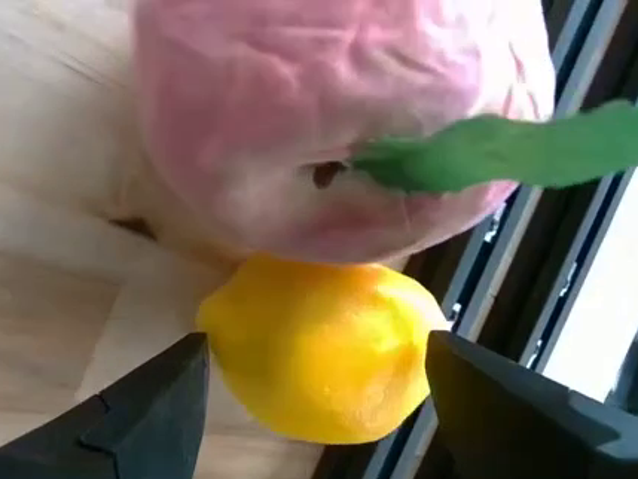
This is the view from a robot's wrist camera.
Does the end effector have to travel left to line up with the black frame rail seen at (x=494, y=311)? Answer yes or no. No
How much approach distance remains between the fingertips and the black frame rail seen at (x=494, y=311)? 6.4 centimeters
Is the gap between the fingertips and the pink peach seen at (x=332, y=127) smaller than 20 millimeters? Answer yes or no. No
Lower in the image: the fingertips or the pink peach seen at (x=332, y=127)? The fingertips
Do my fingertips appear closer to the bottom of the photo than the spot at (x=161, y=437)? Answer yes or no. No
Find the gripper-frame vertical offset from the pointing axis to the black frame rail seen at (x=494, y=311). Down by 2.1 centimeters
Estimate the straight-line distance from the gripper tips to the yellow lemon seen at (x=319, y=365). 0.9 centimeters
